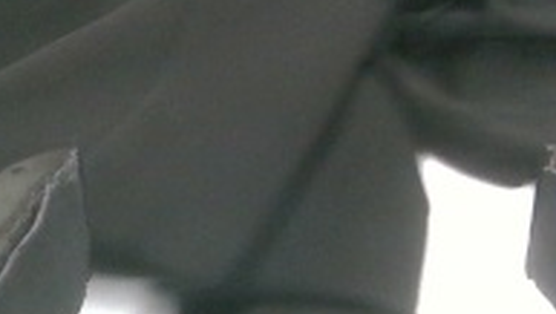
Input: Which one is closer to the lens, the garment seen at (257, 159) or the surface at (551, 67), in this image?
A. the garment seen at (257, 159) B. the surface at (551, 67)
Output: A
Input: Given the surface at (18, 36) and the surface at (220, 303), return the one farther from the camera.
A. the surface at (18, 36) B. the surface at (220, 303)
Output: A
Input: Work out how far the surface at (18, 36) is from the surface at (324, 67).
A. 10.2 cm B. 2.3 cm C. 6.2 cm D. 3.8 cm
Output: A
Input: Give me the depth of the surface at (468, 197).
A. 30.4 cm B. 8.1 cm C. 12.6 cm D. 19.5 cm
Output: D
